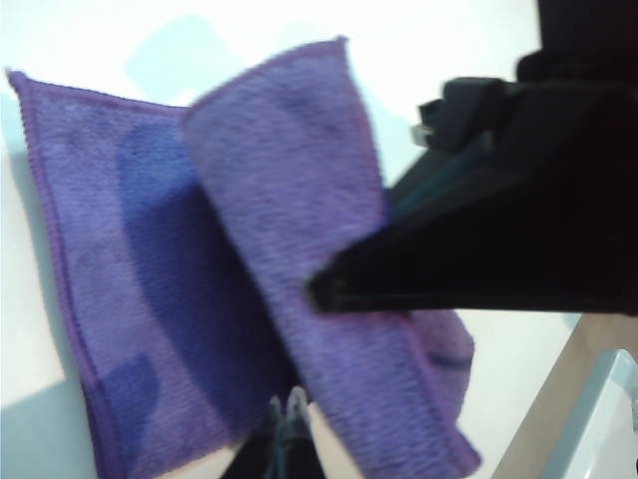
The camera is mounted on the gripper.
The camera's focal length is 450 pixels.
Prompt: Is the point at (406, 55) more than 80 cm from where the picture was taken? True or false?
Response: False.

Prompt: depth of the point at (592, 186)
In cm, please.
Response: The camera is 10.8 cm from the point at (592, 186).

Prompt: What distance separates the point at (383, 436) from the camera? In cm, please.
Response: The camera is 11.6 cm from the point at (383, 436).

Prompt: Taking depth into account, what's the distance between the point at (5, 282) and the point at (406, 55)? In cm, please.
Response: They're about 30.1 cm apart.

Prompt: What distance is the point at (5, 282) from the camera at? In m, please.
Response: About 0.158 m from the camera.

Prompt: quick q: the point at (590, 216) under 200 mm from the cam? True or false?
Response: True.

